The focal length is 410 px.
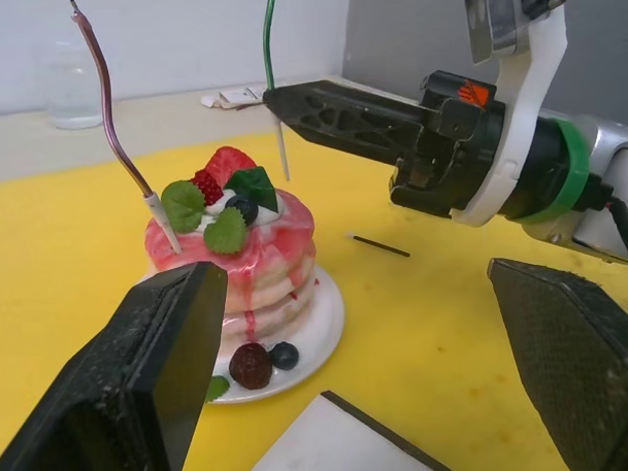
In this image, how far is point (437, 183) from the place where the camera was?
0.589ft

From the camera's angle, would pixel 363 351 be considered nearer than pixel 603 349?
No

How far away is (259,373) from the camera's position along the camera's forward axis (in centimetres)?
18.5

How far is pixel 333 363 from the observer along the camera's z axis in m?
0.213

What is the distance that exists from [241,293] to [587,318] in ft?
0.454

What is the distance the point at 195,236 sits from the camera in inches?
7.07

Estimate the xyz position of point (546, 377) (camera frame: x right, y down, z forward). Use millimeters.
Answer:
(44, 27, 76)

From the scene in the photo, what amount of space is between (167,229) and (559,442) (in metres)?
0.147

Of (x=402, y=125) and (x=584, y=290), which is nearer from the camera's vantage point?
(x=584, y=290)

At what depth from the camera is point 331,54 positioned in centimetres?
89.1

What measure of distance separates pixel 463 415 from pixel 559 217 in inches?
3.97

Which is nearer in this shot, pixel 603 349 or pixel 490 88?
pixel 603 349

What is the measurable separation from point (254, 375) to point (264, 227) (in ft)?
0.220

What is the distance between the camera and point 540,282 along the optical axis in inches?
3.04

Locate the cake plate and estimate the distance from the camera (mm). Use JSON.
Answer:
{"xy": [322, 327], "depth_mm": 217}

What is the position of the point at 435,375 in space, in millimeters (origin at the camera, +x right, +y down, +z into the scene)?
(63, 73, 209)

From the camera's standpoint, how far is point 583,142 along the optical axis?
0.164 metres

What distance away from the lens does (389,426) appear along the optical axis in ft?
0.600
